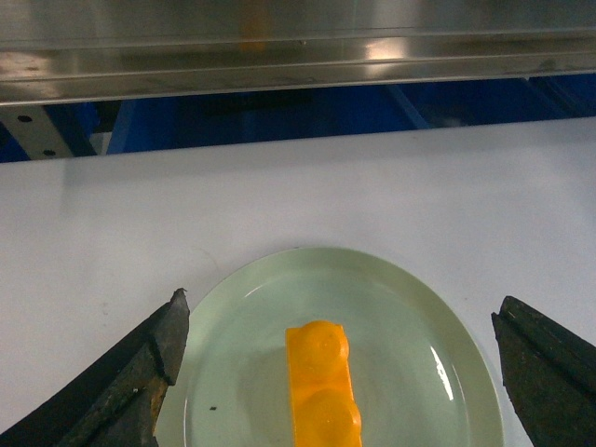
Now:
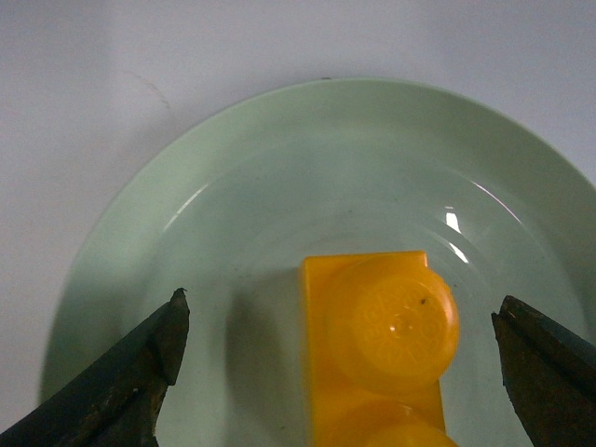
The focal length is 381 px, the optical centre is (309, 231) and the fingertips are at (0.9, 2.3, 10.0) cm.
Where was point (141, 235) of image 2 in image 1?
[202, 330]
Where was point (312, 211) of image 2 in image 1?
[291, 315]
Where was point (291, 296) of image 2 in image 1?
[282, 362]
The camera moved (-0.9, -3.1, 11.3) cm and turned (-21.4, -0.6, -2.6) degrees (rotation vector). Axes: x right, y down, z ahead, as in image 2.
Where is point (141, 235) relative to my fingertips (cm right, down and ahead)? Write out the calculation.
Match in image 1: (202, 330)
Lens distortion: small
With the camera's turn undone = (202, 330) rotated by (21.4, 0.6, 2.6) degrees = (208, 181)
Parallax in x = 208 − 141 = 67 px
Pixels from centre = 208 − 309 = -101 px
Depth = (focal length × move right − pixels from centre × move ahead) ÷ parallax = (381 × (-0.9) − (-101) × 11.3) ÷ 67 = (-342.9 − (-1141.3)) ÷ 67 = 798.4 ÷ 67 = 11.9 cm
Right of the camera = (x − centre x) × depth ÷ focal length = (141 − 309) × 11.9 ÷ 381 = -5.2 cm
Down from the camera = (y − centre y) × depth ÷ focal length = (235 − 231) × 11.9 ÷ 381 = 0.1 cm
Offset = (right, down, depth) − fingertips = (-5.2, 0.1, 11.9) − (0.9, 2.3, 10.0) = (-6.1, -2.2, 1.9) cm
If I closed now, would that point be between the fingertips? no
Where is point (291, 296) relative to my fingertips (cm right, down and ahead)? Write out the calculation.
Match in image 1: (282, 362)
Lens distortion: small
With the camera's turn undone = (282, 362) rotated by (21.4, 0.6, 2.6) degrees = (285, 214)
Parallax in y = 214 − 296 = -82 px
Pixels from centre = 214 − 231 = -17 px
Depth = (focal length × move down − pixels from centre × move ahead) ÷ parallax = (381 × (-3.1) − (-17) × 11.3) ÷ (-82) = (-1181.1 − (-192.1)) ÷ (-82) = -989 ÷ (-82) = 12.1 cm
Right of the camera = (x − centre x) × depth ÷ focal length = (291 − 309) × 12.1 ÷ 381 = -0.6 cm
Down from the camera = (y − centre y) × depth ÷ focal length = (296 − 231) × 12.1 ÷ 381 = 2.1 cm
Offset = (right, down, depth) − fingertips = (-0.6, 2.1, 12.1) − (0.9, 2.3, 10.0) = (-1.5, -0.2, 2.1) cm
If I closed now, would that point be between the fingertips? no
